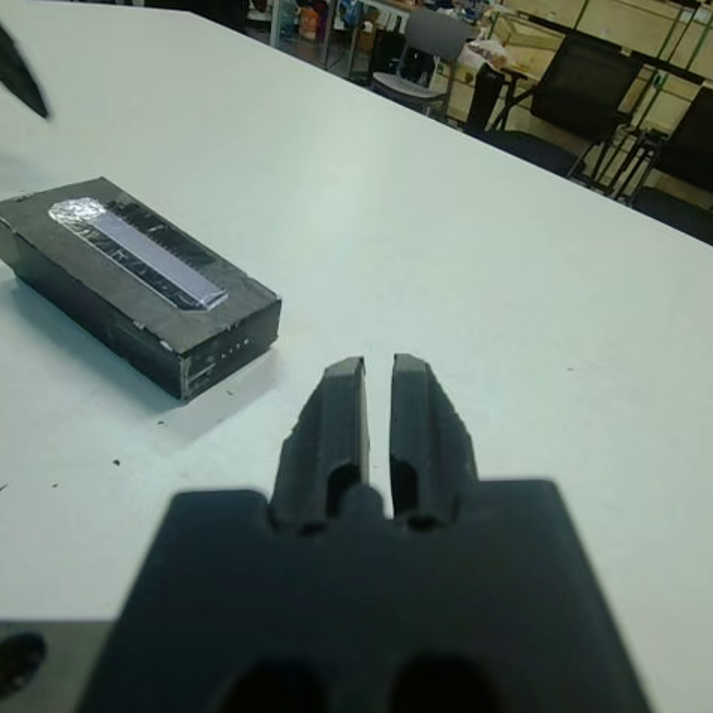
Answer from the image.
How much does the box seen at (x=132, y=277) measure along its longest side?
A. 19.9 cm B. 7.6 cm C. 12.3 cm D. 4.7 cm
C. 12.3 cm

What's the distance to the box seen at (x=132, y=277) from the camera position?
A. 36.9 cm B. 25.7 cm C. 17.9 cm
C. 17.9 cm

